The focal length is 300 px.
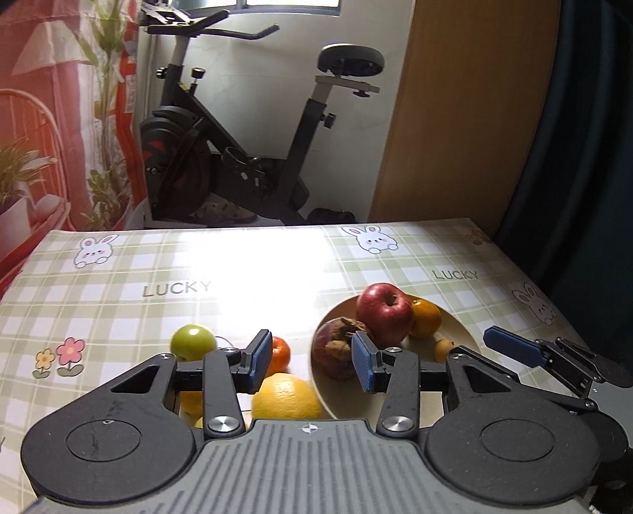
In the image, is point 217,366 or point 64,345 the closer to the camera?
point 217,366

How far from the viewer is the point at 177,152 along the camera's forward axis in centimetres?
99.3

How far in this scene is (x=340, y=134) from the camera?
1154 millimetres

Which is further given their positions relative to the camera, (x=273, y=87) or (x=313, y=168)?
(x=313, y=168)

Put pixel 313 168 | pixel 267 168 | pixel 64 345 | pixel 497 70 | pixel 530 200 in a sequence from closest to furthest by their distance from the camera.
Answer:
1. pixel 64 345
2. pixel 497 70
3. pixel 530 200
4. pixel 267 168
5. pixel 313 168

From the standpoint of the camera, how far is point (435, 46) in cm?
41.1

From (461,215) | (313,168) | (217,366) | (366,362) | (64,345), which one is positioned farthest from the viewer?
(313,168)

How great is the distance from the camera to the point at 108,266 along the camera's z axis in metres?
0.347

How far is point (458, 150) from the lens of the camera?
0.524 meters

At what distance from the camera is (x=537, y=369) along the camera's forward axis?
288 millimetres

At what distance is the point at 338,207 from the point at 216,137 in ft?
2.123

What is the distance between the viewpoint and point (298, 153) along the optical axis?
93.7cm

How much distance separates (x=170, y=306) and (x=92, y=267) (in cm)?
16.1

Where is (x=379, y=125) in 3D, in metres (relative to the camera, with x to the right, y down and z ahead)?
(0.276, -0.577, 1.097)

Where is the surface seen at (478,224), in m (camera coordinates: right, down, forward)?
(0.389, -0.095, 0.607)

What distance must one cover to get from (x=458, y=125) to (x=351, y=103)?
69.0 cm

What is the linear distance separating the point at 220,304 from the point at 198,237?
147 mm

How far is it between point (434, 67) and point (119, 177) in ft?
3.238

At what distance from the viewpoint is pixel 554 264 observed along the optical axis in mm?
443

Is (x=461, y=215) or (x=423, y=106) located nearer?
(x=423, y=106)

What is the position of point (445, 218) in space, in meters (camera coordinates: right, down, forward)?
(0.306, -0.108, 0.625)

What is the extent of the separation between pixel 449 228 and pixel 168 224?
113.2 cm

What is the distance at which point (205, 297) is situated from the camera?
0.335 metres
